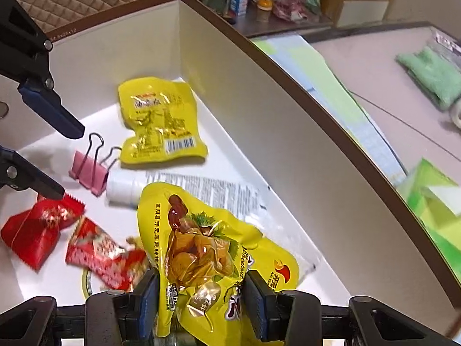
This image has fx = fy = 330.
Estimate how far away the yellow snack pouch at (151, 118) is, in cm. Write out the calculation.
Physical size ≈ 7.1 cm
Edge pixels: (125, 121), (196, 115)
Apparent size = √((196 - 125)² + (121 - 115)²) = 71 px
Depth = focal length × physical size / apparent size = 330 × 7.1 / 71 = 33.0 cm
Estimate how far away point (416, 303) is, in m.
0.17
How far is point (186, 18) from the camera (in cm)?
27.7
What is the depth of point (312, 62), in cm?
39.2
